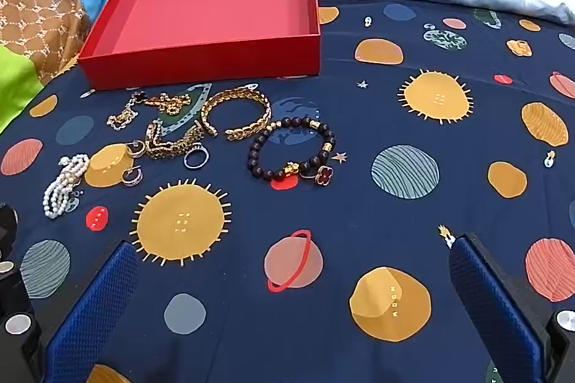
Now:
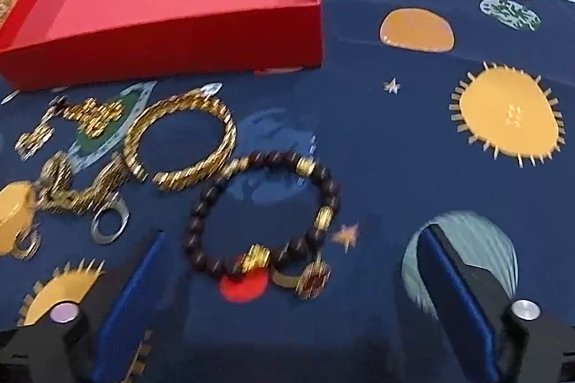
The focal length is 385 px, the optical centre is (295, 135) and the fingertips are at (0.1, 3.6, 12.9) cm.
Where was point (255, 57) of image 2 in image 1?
[275, 68]
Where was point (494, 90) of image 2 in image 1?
[427, 85]
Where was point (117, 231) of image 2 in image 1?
[202, 162]
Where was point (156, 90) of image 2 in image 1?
[213, 87]
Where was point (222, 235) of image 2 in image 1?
[269, 159]
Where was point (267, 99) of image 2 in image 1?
[287, 92]
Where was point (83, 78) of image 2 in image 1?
[151, 81]
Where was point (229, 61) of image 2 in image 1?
[257, 70]
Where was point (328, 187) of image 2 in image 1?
[328, 133]
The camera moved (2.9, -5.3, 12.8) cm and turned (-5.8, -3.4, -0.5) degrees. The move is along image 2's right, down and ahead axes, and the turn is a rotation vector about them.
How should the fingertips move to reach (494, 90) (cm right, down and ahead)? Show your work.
Same point in image 1: (427, 85)
Lens distortion: significant, but it mostly cancels in the depth
With the camera's turn undone = (427, 85) rotated by (5.8, 3.4, 0.5) degrees = (456, 44)
Shift in y = 44 - 90 = -46 px
Pixels from centre = 44 - 135 = -91 px
Depth = (focal length * move down - pixels from centre * move ahead) / shift = (385 * (-5.3) - (-91) * 12.8) / (-46) = (-2040.5 - (-1164.8)) / (-46) = -875.7 / (-46) = 19.0 cm
Right of the camera: about 10.9 cm
Down from the camera: about -2.5 cm
Offset = (right, down, depth) - fingertips = (10.9, -2.5, 19.0) - (0.1, 3.6, 12.9) = (10.8, -6.1, 6.1) cm
Would the fingertips close on that exact spot? no
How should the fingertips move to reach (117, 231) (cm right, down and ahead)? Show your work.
Same point in image 1: (202, 162)
Lens distortion: too large to triangulate
Depth by eye: about 16.0 cm
Right of the camera: about -8.2 cm
Down from the camera: about 4.4 cm
Offset = (right, down, depth) - fingertips = (-8.2, 4.4, 16.0) - (0.1, 3.6, 12.9) = (-8.3, 0.8, 3.1) cm
Would the fingertips close on that exact spot? no
